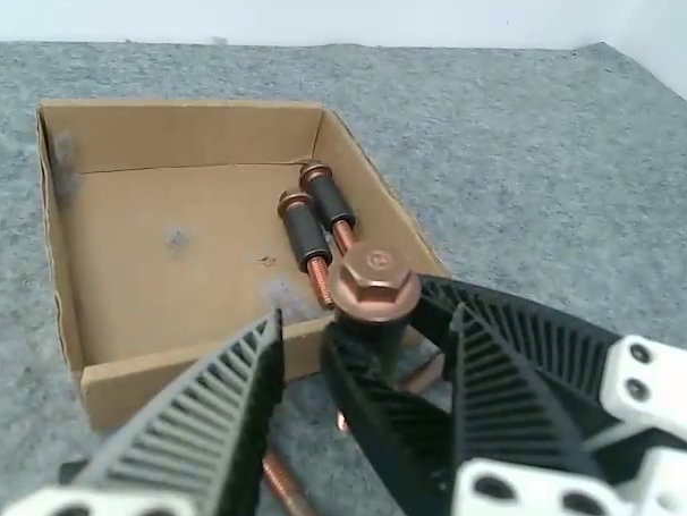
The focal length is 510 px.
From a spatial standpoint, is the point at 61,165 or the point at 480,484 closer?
the point at 480,484

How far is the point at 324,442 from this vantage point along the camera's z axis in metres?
0.20

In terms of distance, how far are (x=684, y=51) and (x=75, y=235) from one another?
2.134ft

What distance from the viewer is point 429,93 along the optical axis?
0.44 meters

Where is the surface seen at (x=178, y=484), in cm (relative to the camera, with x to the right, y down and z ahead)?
(-2.4, 3.3, 7.4)

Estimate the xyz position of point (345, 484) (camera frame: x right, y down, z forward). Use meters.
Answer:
(0.001, 0.086, 0.192)

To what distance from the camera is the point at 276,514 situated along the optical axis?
177mm

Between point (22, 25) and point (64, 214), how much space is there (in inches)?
7.56

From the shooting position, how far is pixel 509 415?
0.09m

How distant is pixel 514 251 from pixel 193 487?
0.28 metres

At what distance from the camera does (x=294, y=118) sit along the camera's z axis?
0.983 feet

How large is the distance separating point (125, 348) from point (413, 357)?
123 millimetres

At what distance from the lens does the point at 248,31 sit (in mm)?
430

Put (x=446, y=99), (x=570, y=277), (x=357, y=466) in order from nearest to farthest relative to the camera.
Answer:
(x=357, y=466) < (x=570, y=277) < (x=446, y=99)

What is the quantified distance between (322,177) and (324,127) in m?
0.04

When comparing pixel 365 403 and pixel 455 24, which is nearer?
pixel 365 403

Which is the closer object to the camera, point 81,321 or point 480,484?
point 480,484

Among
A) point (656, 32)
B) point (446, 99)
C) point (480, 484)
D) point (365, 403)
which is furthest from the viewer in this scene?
point (656, 32)

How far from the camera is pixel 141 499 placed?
0.07 metres

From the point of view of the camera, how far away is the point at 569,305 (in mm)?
301

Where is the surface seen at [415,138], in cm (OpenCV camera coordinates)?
(5.4, -9.0, 38.8)

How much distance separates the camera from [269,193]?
0.984 feet

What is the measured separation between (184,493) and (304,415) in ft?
0.45
